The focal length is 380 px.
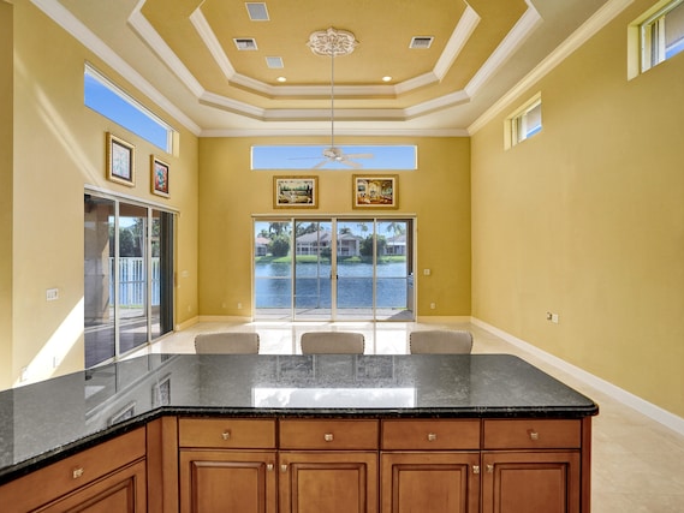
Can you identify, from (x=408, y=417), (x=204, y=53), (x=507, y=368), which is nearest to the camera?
(x=408, y=417)

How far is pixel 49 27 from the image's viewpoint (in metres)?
3.64

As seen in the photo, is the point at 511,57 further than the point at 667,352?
Yes

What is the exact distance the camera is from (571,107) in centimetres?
451

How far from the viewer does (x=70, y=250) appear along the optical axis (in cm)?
394

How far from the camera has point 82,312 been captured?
4.11 m

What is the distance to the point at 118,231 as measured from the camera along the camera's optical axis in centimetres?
492

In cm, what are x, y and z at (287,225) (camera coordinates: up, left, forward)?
(64, 111, 781)

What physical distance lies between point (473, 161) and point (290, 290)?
14.7 feet

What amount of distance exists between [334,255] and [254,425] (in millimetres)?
6403

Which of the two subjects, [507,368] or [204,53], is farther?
[204,53]

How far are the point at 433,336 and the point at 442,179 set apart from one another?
18.9ft

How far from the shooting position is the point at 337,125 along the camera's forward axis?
727 centimetres

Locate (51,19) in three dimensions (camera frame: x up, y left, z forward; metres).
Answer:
(2.30, 2.83, 3.65)

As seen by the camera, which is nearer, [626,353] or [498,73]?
[626,353]

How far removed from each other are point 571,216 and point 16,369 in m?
5.84

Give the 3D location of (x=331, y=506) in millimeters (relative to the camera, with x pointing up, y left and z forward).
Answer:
(-948, 42, 1447)

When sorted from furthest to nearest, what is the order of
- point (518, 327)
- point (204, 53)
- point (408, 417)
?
point (518, 327) → point (204, 53) → point (408, 417)

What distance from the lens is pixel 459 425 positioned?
1441 millimetres

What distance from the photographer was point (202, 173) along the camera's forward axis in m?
7.61

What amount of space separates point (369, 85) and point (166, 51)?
306cm

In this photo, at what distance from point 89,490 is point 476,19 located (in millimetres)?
5152

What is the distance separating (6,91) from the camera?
3232mm
